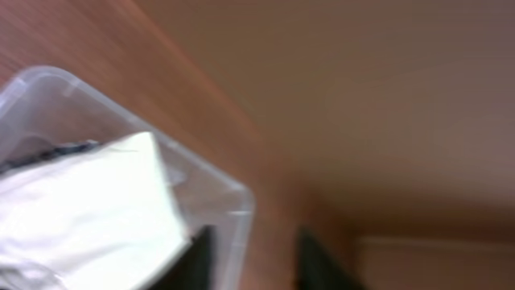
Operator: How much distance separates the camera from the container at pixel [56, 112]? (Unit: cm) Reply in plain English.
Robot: The depth is 25.5 centimetres.
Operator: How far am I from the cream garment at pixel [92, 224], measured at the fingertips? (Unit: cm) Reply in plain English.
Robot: roughly 20.0 centimetres
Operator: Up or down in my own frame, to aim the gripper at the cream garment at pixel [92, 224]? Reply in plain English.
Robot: It's down in the gripper's frame.
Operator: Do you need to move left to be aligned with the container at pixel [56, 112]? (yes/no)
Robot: yes
